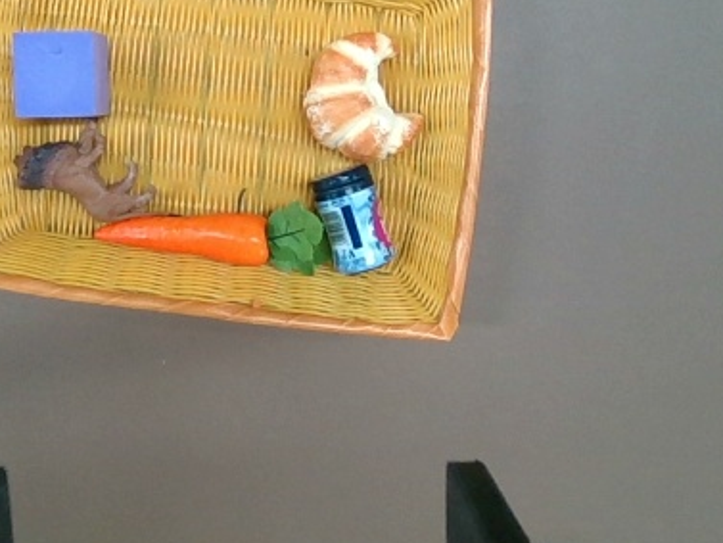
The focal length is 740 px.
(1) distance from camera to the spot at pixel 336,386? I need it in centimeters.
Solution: 64.2
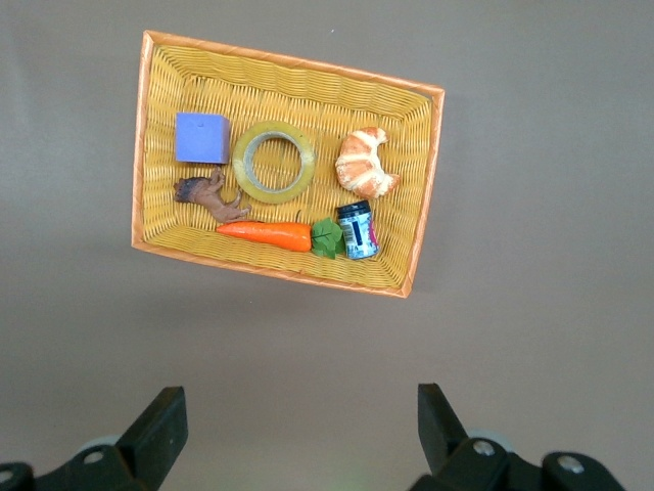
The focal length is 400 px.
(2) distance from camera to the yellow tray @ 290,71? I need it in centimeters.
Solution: 51.6
